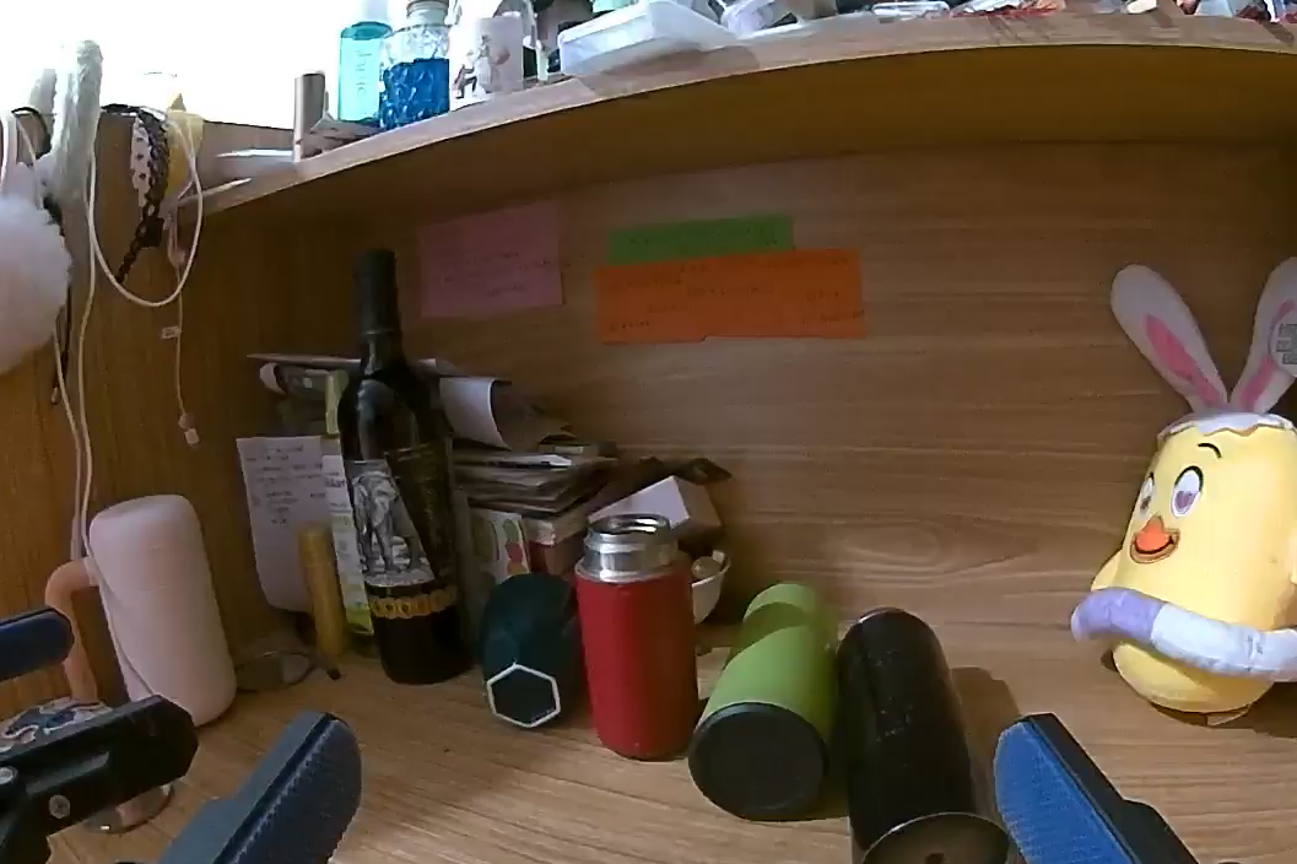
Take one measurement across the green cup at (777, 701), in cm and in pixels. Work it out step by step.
Actual span ≈ 5.8 cm
Endpoints: (712, 694), (833, 708)
Span in pixels = √((833 − 712)² + (708 − 694)²) = 122 px
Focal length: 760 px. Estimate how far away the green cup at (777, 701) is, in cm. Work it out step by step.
Distance = focal length × actual span / span in pixels = 760 × 5.8 / 122 = 36.1 cm
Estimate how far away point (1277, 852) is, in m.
0.240
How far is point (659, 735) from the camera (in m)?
0.401
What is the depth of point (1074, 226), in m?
0.435
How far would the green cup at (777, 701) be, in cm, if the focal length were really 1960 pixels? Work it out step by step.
Distance = focal length × actual span / span in pixels = 1960 × 5.8 / 122 = 93.2 cm
